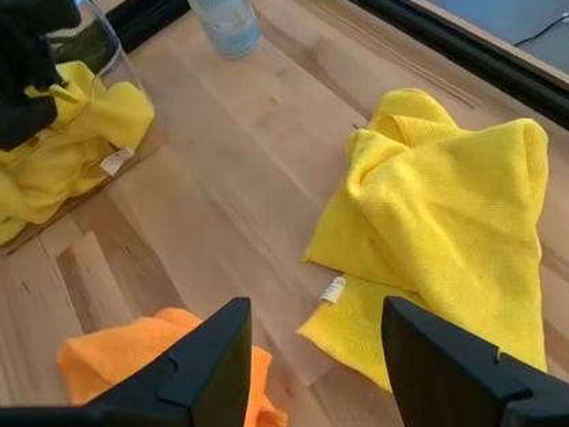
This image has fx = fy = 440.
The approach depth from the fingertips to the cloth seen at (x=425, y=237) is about 179 millimetres.
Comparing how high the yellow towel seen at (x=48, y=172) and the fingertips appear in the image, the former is higher.
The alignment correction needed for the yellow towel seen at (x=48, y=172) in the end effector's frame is 228 millimetres to the left and 28 millimetres down.
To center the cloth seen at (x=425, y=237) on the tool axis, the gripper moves 85 millimetres to the right and 45 millimetres down.
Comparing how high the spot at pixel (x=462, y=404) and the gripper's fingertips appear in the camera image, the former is lower.
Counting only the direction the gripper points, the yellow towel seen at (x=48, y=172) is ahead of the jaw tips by 307 millimetres.
